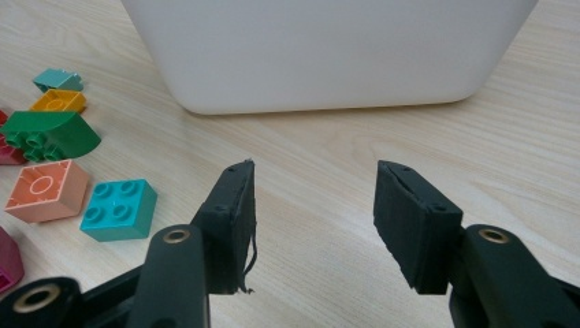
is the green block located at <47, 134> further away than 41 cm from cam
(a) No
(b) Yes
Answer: a
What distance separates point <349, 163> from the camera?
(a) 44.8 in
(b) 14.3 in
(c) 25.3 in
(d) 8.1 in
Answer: d
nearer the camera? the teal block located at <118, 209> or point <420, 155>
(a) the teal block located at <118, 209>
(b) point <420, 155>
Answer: a
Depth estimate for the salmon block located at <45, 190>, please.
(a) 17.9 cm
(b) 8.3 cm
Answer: a
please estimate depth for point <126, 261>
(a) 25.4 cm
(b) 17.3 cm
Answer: b
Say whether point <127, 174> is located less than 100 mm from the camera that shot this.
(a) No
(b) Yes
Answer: a
